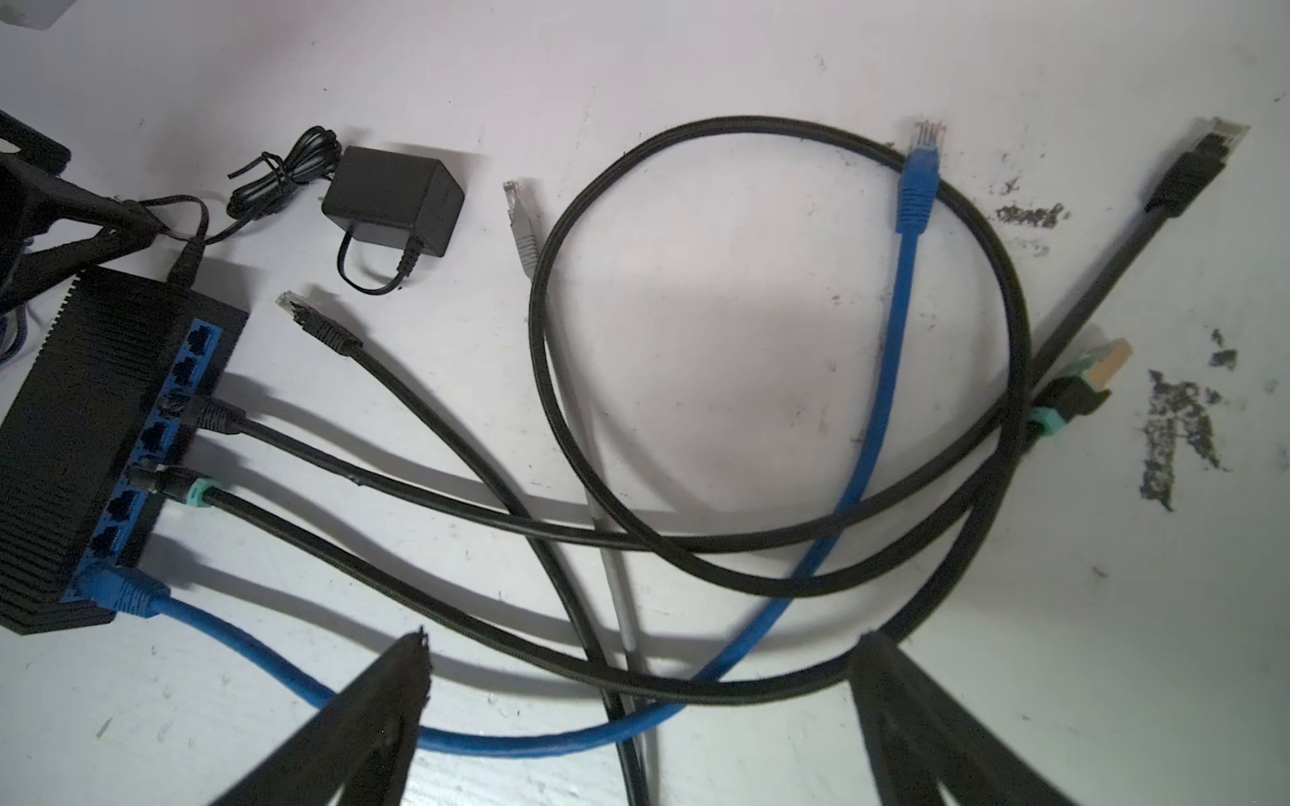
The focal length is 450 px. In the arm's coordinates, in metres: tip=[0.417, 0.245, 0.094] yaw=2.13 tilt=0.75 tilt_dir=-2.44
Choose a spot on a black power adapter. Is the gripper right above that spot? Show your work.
Black power adapter: at (396, 197)
Going straight down, the gripper lands at: (665, 600)
Error right in the picture ≈ -0.113 m
Error up in the picture ≈ 0.157 m
Picture right, in the arm's axes = (cos(yaw), sin(yaw)) = (cos(2.13), sin(2.13)) = (-0.531, 0.848)
Picture up, in the arm's axes = (-sin(yaw), cos(yaw)) = (-0.848, -0.531)
Move = error right × picture right + error up × picture up = -0.113 × (-0.531, 0.848) + 0.157 × (-0.848, -0.531) = (-0.073, -0.179) m
Target = tip + move = (0.417, 0.245) + (-0.073, -0.179) = (0.344, 0.066) m
Length of the move = √((-0.073)² + (-0.179)²) = 0.193 m
Lined up (within 0.02 m)? 0.193 ≥ 0.02, so no
